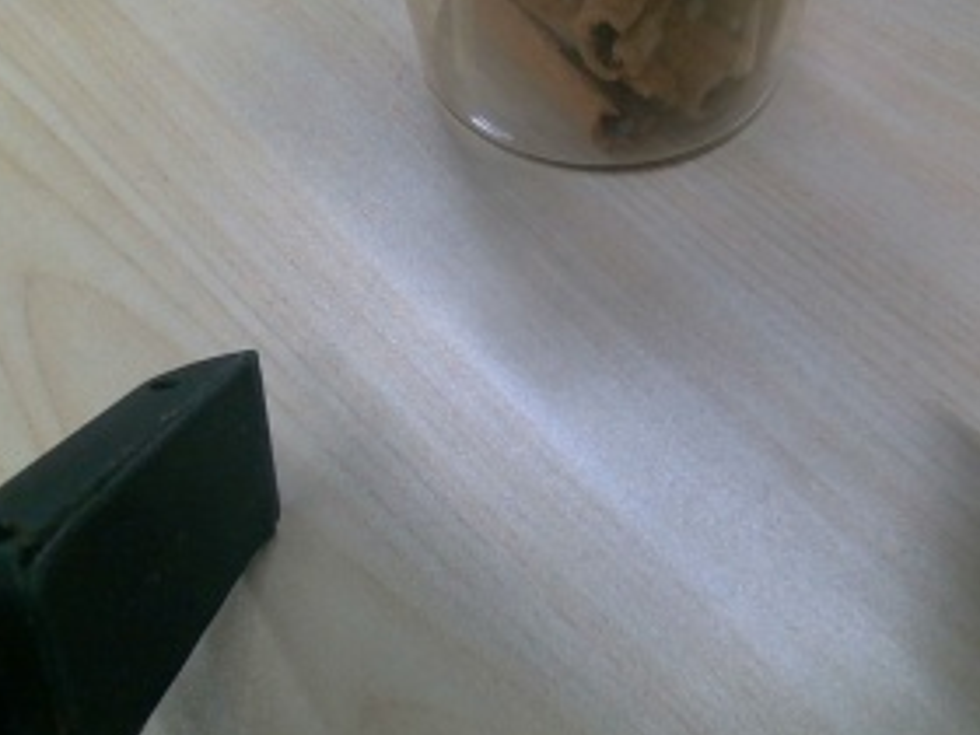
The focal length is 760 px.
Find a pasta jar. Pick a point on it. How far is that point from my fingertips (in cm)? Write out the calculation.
Where the fingertips would meet: at (633, 376), depth ≈ 11.2 cm
Pasta jar: at (603, 19), depth ≈ 9.8 cm
Forward = object depth − fingertip depth = 9.8 − 11.2 = -1.4 cm
Right of the fingertips ≈ -0.5 cm
Down from the fingertips ≈ -4.7 cm
Distance = √(forward² + right² + down²) = √((-1.4)² + (-0.5)² + (-4.7)²) = 4.9 cm
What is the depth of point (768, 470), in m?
0.099
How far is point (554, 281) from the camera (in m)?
0.112
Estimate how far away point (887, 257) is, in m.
0.114
